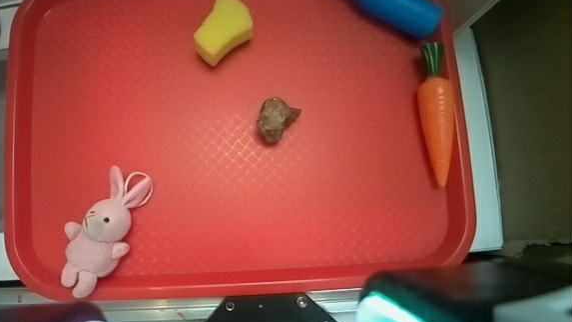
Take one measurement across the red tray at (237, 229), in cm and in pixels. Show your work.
Real span ≈ 43.2 cm
Opposite edges: (5, 138), (464, 116)
Span in pixels = √((464 - 5)² + (138 - 116)²) = 460 px
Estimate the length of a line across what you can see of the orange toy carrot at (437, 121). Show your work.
Real span ≈ 13.6 cm
Opposite edges: (430, 43), (443, 185)
Span in pixels = √((443 - 430)² + (185 - 43)²) = 143 px
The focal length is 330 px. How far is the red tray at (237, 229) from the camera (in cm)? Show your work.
Depth = focal length × real span / span in pixels = 330 × 43.2 / 460 = 31.0 cm
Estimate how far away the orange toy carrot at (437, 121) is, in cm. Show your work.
Depth = focal length × real span / span in pixels = 330 × 13.6 / 143 = 31.4 cm
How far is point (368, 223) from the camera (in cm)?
30.8
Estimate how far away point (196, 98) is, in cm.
31.7
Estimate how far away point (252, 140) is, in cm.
31.4
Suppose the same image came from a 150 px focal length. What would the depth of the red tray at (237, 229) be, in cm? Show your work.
Depth = focal length × real span / span in pixels = 150 × 43.2 / 460 = 14.1 cm
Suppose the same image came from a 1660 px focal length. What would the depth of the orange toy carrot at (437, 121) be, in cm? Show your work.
Depth = focal length × real span / span in pixels = 1660 × 13.6 / 143 = 157.9 cm
